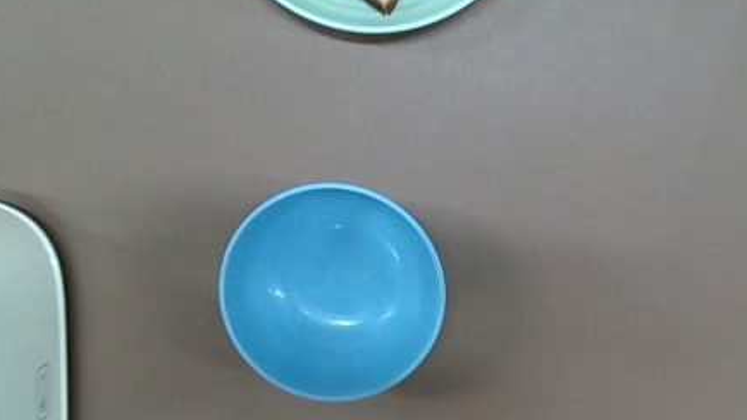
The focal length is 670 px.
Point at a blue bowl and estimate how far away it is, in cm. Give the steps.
Position in the image: (333, 284)
Edges: (219, 292), (444, 292)
Apparent size = 444 - 219 = 225 px
Physical size: about 13.5 cm
Depth = focal length * physical size / apparent size = 670 * 13.5 / 225 = 40.2 cm
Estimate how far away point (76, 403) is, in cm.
47.6
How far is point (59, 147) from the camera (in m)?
0.429
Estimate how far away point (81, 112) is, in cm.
42.3
